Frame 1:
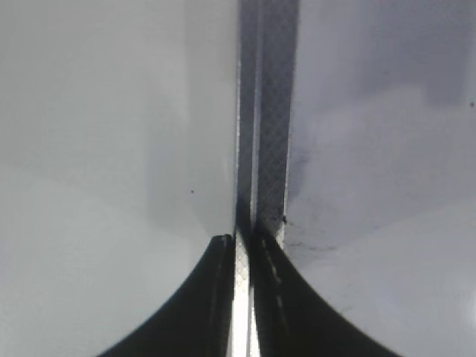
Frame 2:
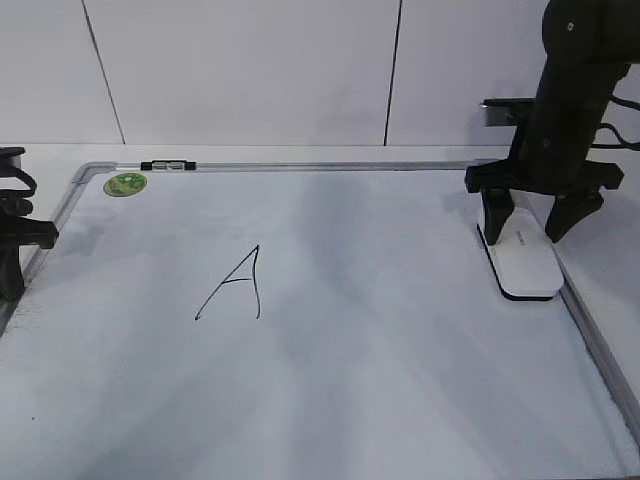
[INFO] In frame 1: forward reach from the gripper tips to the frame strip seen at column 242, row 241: 12 millimeters
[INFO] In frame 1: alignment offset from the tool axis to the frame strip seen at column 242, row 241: left by 1 millimeter / up by 5 millimeters
